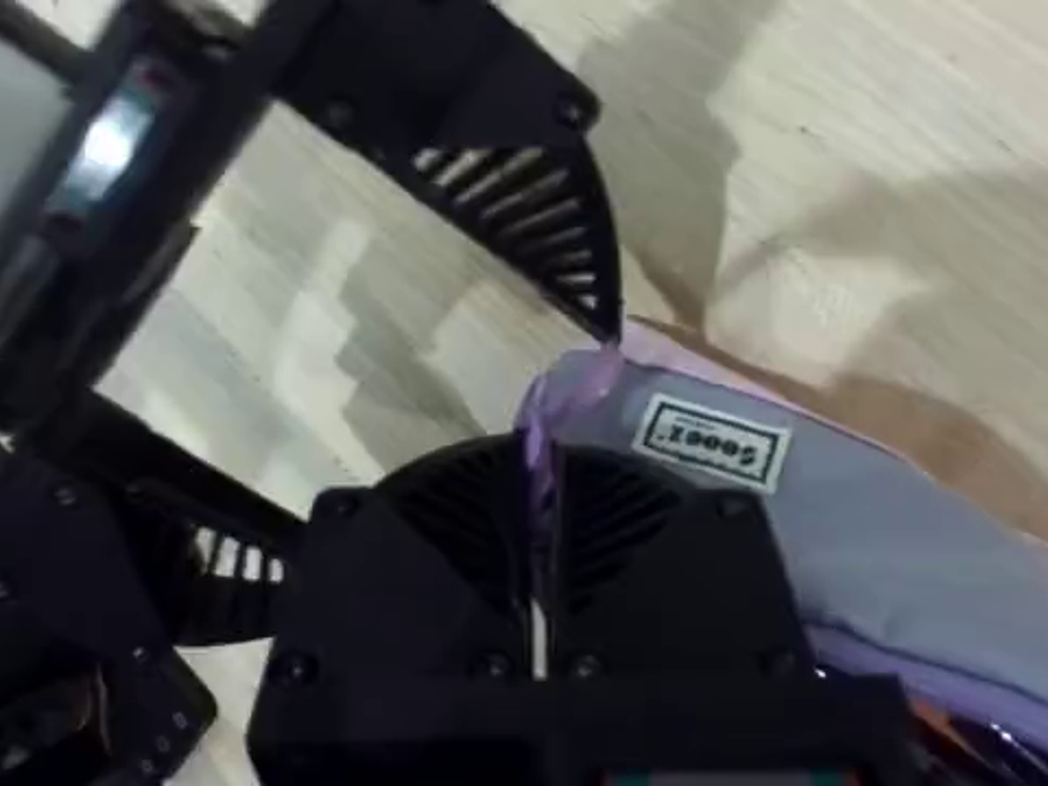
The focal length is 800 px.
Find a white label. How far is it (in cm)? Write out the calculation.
Location: (699, 437)
Endpoints: (643, 422), (783, 463)
Size in pixels = √((783 - 643)² + (463 - 422)²) = 146 px
True size ≈ 3.7 cm
Depth = focal length · true size / size in pixels = 800 · 3.7 / 146 = 20.3 cm
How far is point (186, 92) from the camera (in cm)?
14.0
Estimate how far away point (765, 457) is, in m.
0.205
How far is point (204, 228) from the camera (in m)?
0.350
